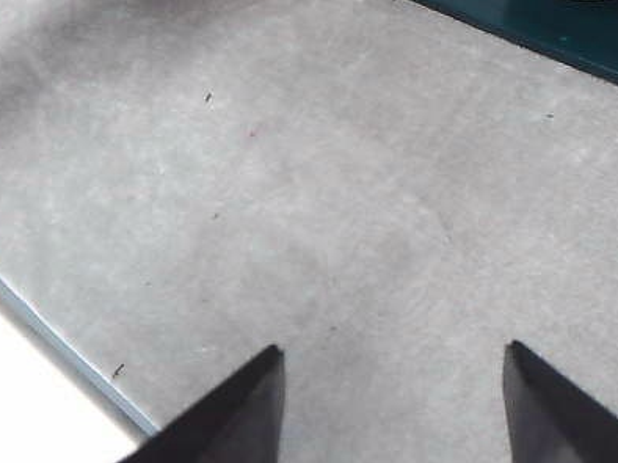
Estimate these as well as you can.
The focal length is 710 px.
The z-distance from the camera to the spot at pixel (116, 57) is 18.2 inches.
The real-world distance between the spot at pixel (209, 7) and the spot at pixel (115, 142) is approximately 4.0 inches.
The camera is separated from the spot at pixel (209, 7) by 17.5 inches.
